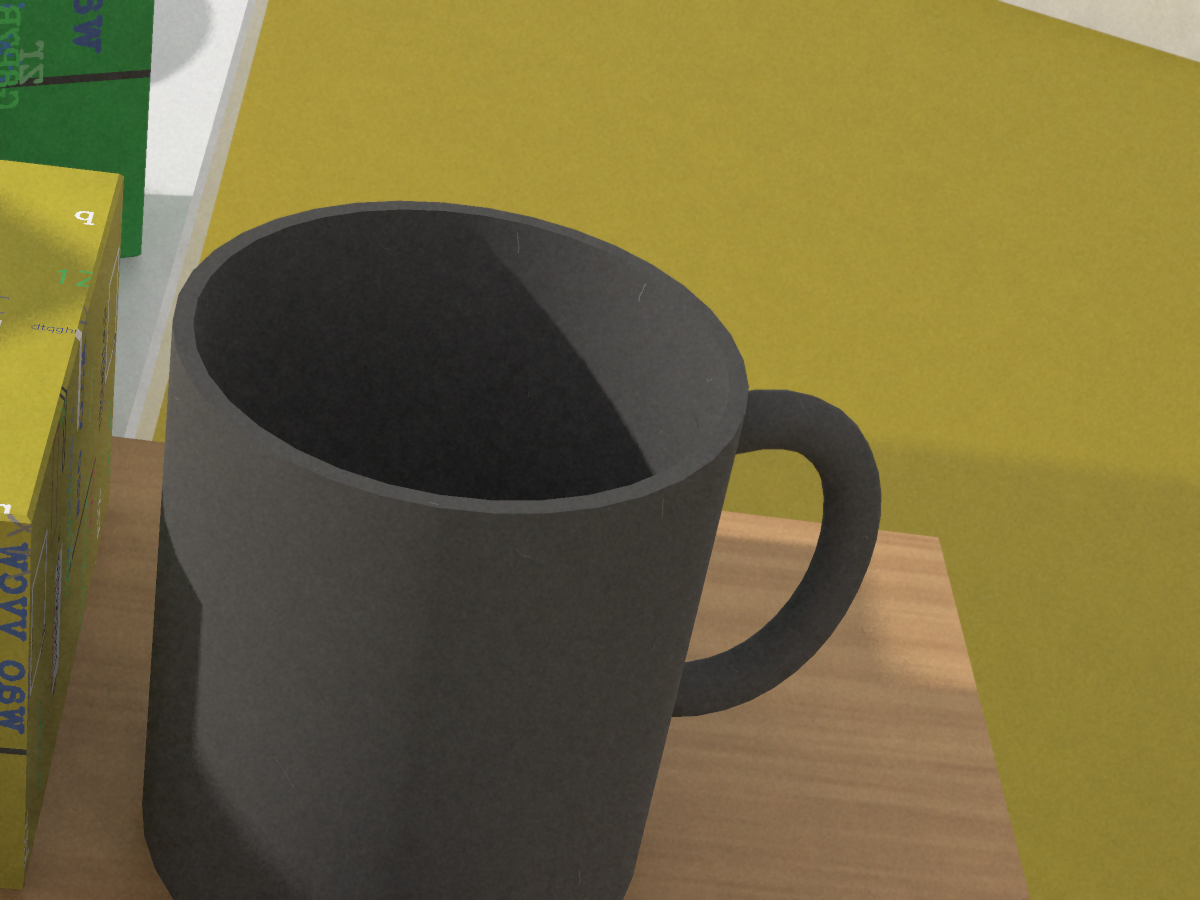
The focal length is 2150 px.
Which is at a greater distance from the camera, the mug @ column 443, row 622 or point column 218, row 134? -> point column 218, row 134
Which is at a greater distance from the camera, point column 170, row 77 or point column 390, row 472? -> point column 170, row 77
Which is at a greater distance from the camera, point column 609, row 53 or point column 273, row 715? -> point column 609, row 53
